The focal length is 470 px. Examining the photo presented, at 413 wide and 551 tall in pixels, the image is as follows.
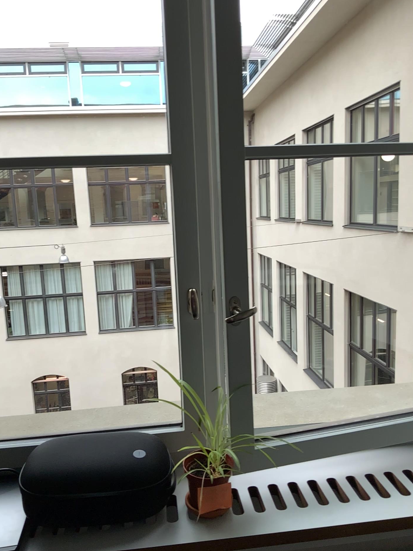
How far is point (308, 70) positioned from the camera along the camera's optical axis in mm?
3162

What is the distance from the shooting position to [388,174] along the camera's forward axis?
2.07 meters

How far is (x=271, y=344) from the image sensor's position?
266 cm

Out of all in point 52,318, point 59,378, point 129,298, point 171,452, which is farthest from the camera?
point 52,318

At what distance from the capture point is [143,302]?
8.78 feet

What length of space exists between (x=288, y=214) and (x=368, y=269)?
1303mm

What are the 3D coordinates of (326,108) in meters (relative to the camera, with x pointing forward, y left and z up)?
(2.97, -0.76, 1.06)

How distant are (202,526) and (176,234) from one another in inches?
26.0

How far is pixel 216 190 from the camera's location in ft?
3.68

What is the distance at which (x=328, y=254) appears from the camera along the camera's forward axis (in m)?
3.05

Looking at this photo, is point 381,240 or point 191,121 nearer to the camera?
point 191,121

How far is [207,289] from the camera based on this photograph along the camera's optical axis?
1.20 metres

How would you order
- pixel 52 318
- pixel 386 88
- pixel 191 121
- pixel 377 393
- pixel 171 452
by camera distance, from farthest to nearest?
pixel 52 318 → pixel 386 88 → pixel 377 393 → pixel 171 452 → pixel 191 121

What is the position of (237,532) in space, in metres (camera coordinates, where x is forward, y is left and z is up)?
(0.99, -0.07, -0.54)

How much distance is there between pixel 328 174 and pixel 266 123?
82 cm

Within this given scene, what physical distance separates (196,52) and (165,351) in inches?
73.3

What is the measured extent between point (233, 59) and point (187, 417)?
33.5 inches

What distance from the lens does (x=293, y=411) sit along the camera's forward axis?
1.49 metres

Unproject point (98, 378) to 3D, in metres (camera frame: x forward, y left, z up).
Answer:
(2.59, 0.59, -0.56)

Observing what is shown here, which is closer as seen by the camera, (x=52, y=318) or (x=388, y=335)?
(x=388, y=335)

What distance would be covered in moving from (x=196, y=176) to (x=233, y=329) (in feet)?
1.26

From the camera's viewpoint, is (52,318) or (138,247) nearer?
(138,247)

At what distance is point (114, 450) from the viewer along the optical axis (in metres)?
1.05
